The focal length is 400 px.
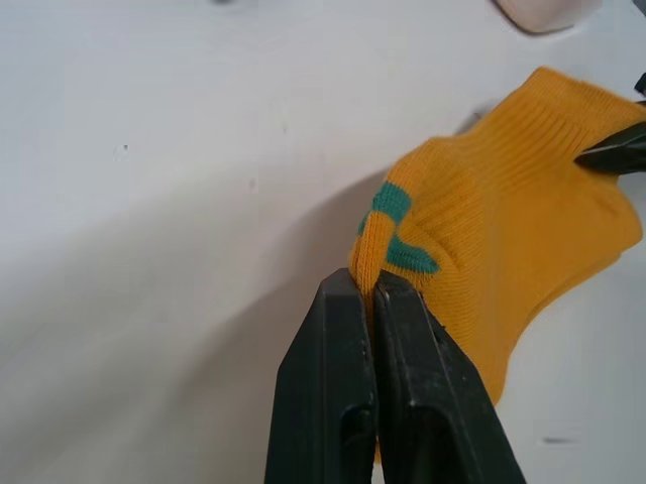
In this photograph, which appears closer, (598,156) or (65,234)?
(65,234)

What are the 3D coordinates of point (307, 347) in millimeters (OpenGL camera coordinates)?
(-3, -18, -67)

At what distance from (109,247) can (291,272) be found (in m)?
0.05

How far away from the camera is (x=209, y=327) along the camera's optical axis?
0.11 meters

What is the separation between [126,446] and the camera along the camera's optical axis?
0.308ft

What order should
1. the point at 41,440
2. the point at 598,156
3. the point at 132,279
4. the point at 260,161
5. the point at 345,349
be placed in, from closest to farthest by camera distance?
1. the point at 345,349
2. the point at 41,440
3. the point at 132,279
4. the point at 260,161
5. the point at 598,156

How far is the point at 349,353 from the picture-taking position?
0.07m

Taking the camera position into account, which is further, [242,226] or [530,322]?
[530,322]

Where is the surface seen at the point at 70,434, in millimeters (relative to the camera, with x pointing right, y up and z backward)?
(-59, -44, -91)

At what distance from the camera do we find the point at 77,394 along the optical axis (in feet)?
0.31

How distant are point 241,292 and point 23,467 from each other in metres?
0.06

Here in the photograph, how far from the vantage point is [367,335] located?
0.227 ft

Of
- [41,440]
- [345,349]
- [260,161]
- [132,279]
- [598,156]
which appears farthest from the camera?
[598,156]

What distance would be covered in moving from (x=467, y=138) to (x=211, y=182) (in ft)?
0.31

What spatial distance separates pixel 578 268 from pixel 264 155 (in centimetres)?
14.8

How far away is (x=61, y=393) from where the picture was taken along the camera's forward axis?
0.09 metres

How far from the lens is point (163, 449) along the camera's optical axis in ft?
0.32

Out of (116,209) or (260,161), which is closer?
(116,209)

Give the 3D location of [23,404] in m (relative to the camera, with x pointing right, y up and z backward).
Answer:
(-0.068, -0.037, -0.089)

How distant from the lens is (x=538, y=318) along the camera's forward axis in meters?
0.17

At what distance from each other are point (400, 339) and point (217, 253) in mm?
74

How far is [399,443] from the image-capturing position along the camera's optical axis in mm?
61

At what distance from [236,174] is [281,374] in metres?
0.09
